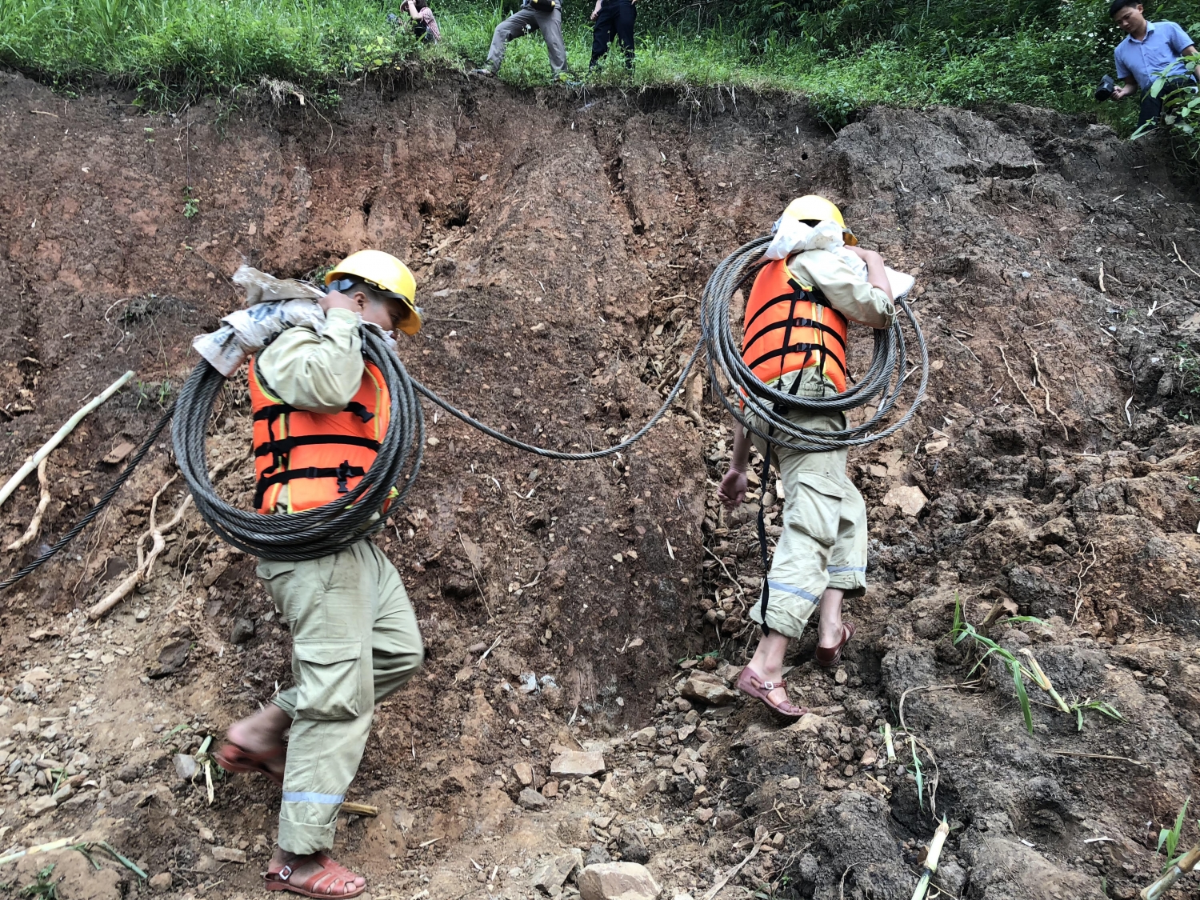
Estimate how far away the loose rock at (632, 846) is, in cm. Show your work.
Edges: (622, 827), (644, 864)
Physical size ≈ 14.5 cm
Apparent size = √((644 − 622)² + (864 − 827)²) = 43 px
Focal length ≈ 820 px
Distance = focal length × physical size / apparent size = 820 × 14.5 / 43 = 276.5 cm
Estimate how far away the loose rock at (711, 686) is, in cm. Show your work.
Edges: (680, 683), (736, 699)
Physical size ≈ 24.8 cm
Apparent size = √((736 − 680)² + (699 − 683)²) = 58 px
Distance = focal length × physical size / apparent size = 820 × 24.8 / 58 = 350.6 cm
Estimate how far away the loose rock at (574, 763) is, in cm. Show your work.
Edges: (550, 766), (605, 766)
Physical size ≈ 21.9 cm
Apparent size = 605 − 550 = 55 px
Distance = focal length × physical size / apparent size = 820 × 21.9 / 55 = 326.5 cm
